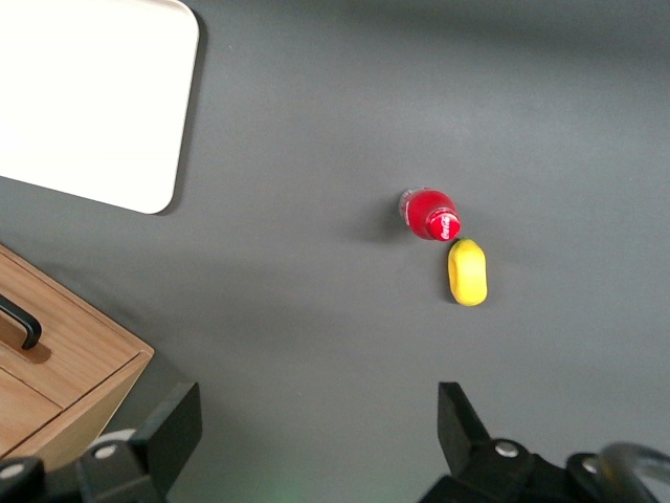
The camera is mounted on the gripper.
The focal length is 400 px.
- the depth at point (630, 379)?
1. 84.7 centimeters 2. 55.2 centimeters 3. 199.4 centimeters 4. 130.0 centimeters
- 2
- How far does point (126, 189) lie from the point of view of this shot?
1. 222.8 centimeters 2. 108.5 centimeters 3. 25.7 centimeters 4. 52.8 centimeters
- 4
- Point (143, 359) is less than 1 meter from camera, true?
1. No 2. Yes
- 2
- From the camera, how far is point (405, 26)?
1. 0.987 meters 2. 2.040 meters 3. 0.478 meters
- 3
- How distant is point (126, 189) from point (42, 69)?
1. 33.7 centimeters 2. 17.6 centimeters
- 2
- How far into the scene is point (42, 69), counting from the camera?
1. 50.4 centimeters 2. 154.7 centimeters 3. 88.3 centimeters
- 1
